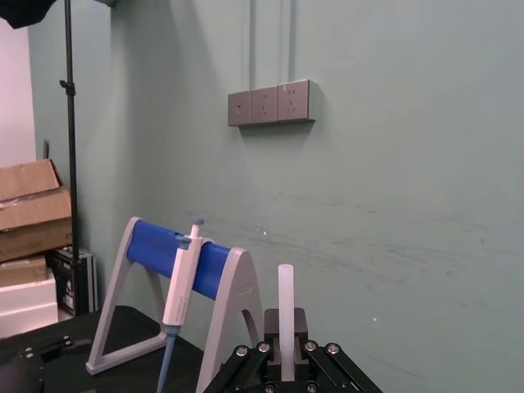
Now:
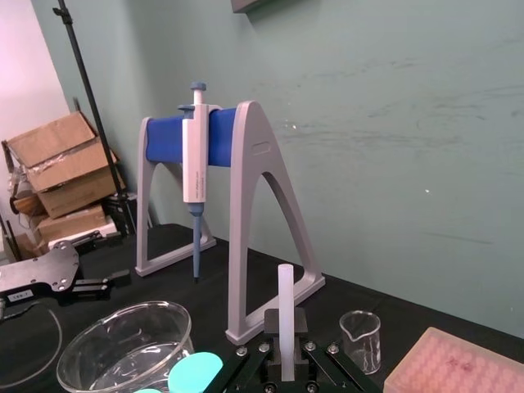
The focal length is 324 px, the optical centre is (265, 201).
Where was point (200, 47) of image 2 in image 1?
[189, 140]
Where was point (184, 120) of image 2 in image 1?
[179, 250]
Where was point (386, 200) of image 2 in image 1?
[338, 319]
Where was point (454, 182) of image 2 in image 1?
[398, 318]
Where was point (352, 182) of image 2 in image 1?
[310, 296]
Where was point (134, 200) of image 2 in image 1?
[84, 258]
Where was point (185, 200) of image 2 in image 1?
[165, 321]
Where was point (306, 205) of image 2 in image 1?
[264, 306]
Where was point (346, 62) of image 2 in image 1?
[319, 193]
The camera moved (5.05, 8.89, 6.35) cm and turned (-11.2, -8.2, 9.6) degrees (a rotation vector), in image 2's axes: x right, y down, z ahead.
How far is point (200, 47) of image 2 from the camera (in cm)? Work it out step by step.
In image 1: (189, 140)
Lens distortion: small
Without the rotation = (189, 140) rotated by (11.2, 8.2, -9.6) degrees = (219, 84)
Disparity in y = 84 − 47 = 37 px
Pixels from centre = 84 − 201 = -117 px
Depth = (focal length × move down − pixels from centre × move ahead) / disparity = (324 × 8.89 − (-117) × 6.35) / 37 = (2880.36 − (-742.95)) / 37 = 3623.31 / 37 = 97.9 cm
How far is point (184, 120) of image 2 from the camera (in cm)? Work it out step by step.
In image 1: (179, 250)
Lens distortion: small
Without the rotation = (179, 250) rotated by (11.2, 8.2, -9.6) degrees = (232, 195)
Disparity in y = 195 − 120 = 75 px
Pixels from centre = 195 − 201 = -6 px
Depth = (focal length × move down − pixels from centre × move ahead) / disparity = (324 × 8.89 − (-6) × 6.35) / 75 = (2880.36 − (-38.1)) / 75 = 2918.46 / 75 = 38.9 cm
